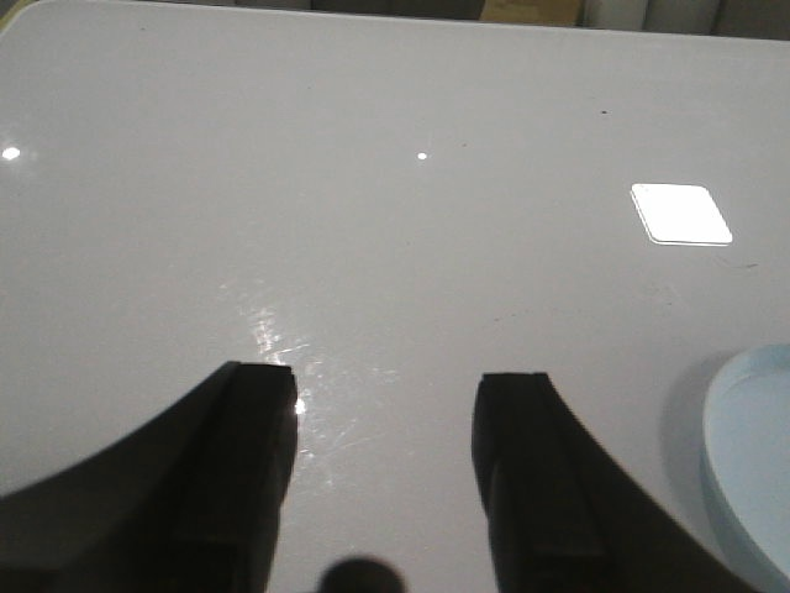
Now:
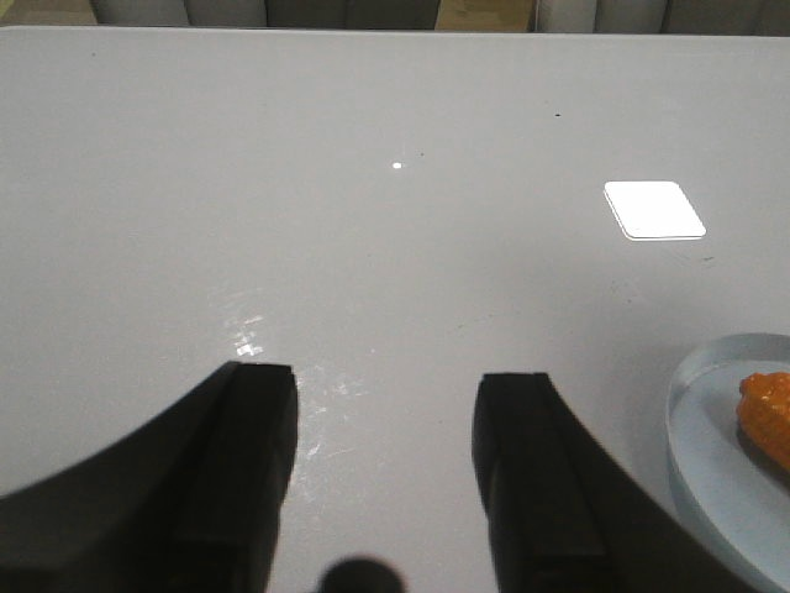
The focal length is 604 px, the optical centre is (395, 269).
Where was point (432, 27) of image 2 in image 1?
[477, 17]
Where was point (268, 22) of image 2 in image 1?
[312, 7]
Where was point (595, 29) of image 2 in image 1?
[643, 25]
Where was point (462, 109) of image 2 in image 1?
[504, 101]
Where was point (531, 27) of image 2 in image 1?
[579, 20]
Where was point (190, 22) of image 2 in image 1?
[231, 3]
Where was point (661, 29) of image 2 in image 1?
[706, 29]
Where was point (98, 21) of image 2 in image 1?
out of view
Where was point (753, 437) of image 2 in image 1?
out of view
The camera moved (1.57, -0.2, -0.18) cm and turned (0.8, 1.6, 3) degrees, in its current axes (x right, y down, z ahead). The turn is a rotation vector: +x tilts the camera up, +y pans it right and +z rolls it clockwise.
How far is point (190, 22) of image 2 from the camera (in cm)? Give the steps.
Match in image 1: (231, 3)
Lens distortion: small
Corrected for the turn = (231, 3) rotated by (-0.8, -1.6, -3) degrees = (200, 20)
Disparity in x = 200 - 190 = 10 px
Pixels from centre = 200 - 395 = -195 px
Depth = (focal length * move right - pixels from centre * move ahead) / disparity = (604 * 1.57 - (-195) * (-0.18)) / 10 = (948.28 - 35.1) / 10 = 913.18 / 10 = 91.3 cm
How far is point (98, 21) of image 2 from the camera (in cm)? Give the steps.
Match in image 1: out of view, so can't triangulate
Depth by eye: about 82.6 cm
